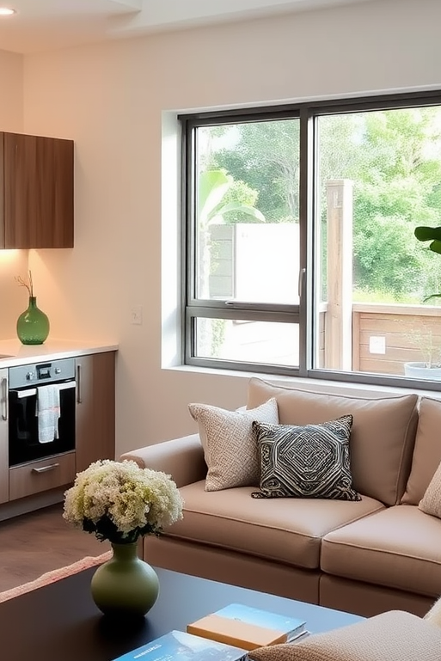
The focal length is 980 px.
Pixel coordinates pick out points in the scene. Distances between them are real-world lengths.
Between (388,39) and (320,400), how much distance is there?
1.75 metres

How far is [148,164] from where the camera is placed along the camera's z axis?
5.53 metres

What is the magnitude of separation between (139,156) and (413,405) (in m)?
2.36

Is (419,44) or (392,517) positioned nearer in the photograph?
(392,517)

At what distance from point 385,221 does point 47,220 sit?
203cm

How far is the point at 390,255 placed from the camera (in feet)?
16.0

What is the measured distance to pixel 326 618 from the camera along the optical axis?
2.82 metres

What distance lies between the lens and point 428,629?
1.86 m

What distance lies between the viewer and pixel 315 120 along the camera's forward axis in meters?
5.09

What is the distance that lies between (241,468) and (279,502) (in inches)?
10.4

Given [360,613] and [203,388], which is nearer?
[360,613]

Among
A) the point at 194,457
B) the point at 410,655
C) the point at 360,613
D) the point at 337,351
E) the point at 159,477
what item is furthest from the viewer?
the point at 337,351

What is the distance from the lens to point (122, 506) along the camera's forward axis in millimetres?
2607

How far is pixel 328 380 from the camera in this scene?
16.7 feet

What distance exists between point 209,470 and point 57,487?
174 centimetres

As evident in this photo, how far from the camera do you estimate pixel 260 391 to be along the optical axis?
14.5 feet

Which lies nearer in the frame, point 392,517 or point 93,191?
point 392,517

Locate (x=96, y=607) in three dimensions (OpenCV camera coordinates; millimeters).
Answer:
(-368, 818, 2917)

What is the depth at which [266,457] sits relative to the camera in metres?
3.98

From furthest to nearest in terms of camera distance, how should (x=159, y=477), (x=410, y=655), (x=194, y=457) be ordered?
1. (x=194, y=457)
2. (x=159, y=477)
3. (x=410, y=655)

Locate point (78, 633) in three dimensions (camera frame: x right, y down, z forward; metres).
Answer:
(-0.39, 0.84, 2.72)

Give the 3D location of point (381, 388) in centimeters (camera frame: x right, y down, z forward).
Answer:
(78, 28, 483)

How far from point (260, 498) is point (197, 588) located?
0.86 metres
